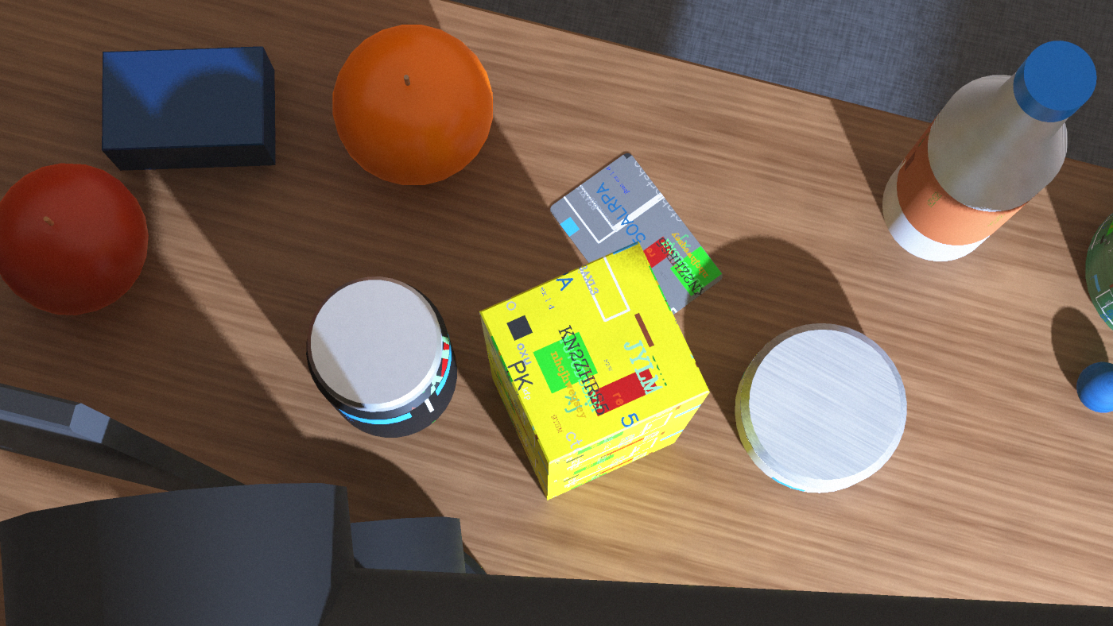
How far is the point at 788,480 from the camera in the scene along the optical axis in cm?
90.8

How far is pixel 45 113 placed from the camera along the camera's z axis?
969 mm

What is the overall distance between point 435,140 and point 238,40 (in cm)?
15.0

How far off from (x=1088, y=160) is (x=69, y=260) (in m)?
1.010

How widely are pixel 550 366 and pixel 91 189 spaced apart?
0.289 meters

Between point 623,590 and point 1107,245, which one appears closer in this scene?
point 623,590

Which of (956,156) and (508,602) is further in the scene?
(956,156)

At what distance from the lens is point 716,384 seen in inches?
37.24

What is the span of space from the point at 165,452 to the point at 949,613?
264mm

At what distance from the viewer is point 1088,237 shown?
96.1 centimetres

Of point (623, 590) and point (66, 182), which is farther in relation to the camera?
point (66, 182)

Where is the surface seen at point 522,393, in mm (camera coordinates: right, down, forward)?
(-14, 33, 739)

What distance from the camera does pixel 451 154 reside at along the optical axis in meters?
0.909

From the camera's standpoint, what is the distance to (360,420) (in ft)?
2.849

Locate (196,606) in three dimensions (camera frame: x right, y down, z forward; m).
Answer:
(-0.102, 0.083, 0.508)

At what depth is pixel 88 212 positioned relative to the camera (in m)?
0.889

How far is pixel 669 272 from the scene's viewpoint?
3.135ft
